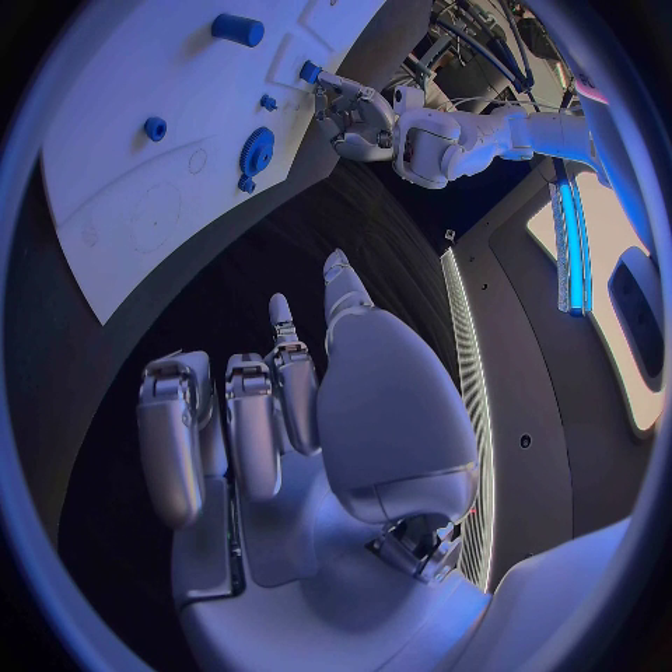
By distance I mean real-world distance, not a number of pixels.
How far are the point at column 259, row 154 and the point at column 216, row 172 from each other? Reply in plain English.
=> The actual distance between the point at column 259, row 154 and the point at column 216, row 172 is close to 6.1 centimeters.
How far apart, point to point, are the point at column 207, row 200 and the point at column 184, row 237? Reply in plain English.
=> Taking depth into account, the point at column 207, row 200 and the point at column 184, row 237 are 4.8 centimeters apart.
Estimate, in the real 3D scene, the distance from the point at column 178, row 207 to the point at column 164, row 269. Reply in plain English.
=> A straight line from the point at column 178, row 207 to the point at column 164, row 269 would be 8.4 centimeters long.
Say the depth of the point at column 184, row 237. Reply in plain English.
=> From the lens, the point at column 184, row 237 is about 18.3 centimeters away.
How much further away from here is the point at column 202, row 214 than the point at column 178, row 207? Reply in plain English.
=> The point at column 202, row 214 is more remote from the camera than the point at column 178, row 207 by 4.3 centimeters.
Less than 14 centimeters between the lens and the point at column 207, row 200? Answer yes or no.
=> No.
